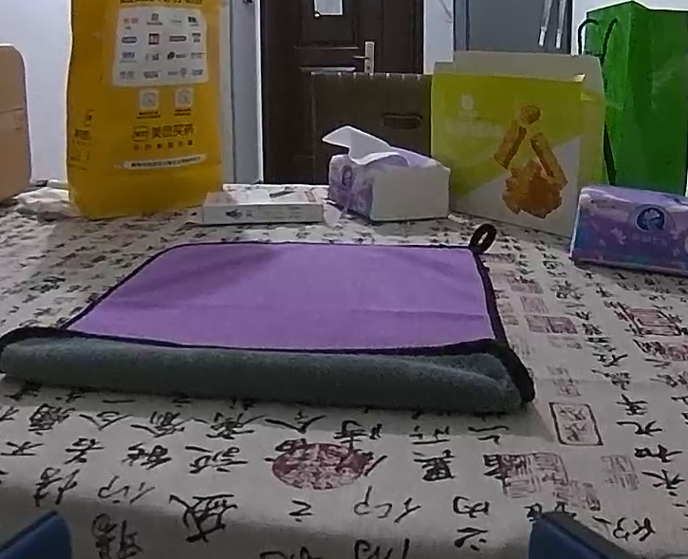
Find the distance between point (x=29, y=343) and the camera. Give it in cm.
Its depth is about 37.6 centimeters.
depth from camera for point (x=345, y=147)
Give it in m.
Somewhere near 0.818 meters.
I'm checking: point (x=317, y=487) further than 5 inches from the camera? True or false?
true
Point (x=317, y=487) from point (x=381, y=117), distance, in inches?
I get 52.4 inches.
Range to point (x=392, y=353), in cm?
Maybe 38.7 centimeters.
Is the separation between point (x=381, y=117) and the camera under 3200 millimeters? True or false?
true
